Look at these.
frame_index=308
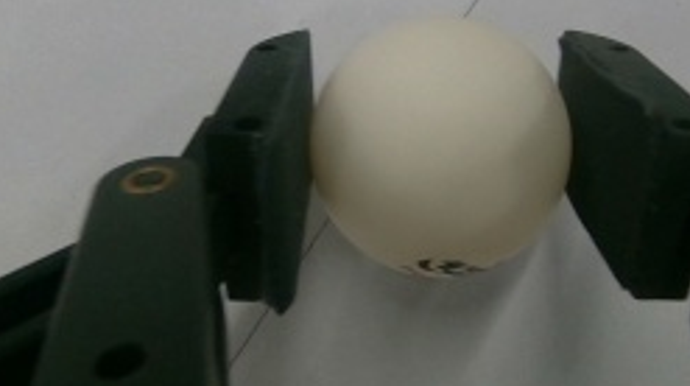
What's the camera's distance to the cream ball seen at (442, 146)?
~8.4 centimeters

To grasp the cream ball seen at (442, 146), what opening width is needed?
~3.9 centimeters

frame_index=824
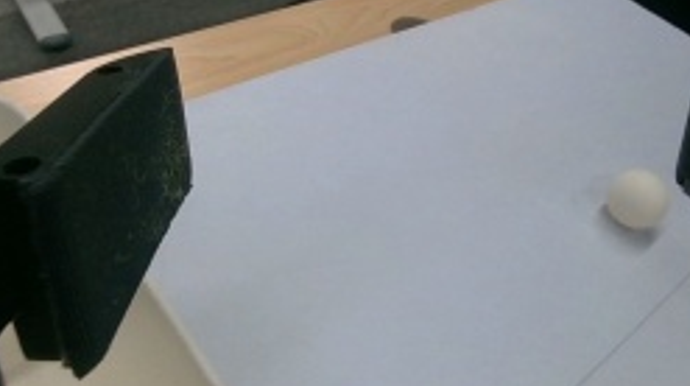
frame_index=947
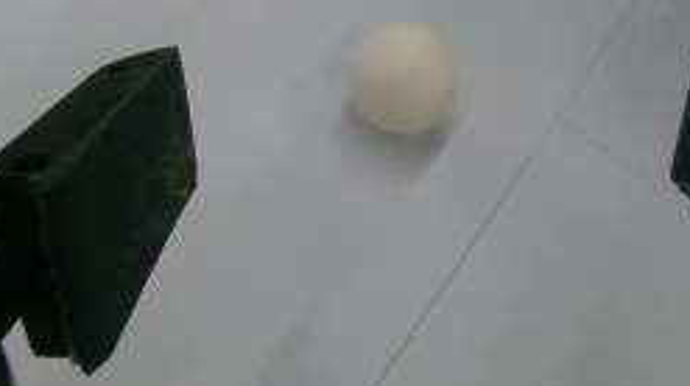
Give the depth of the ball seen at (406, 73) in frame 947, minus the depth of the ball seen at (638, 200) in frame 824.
-18.9 centimeters

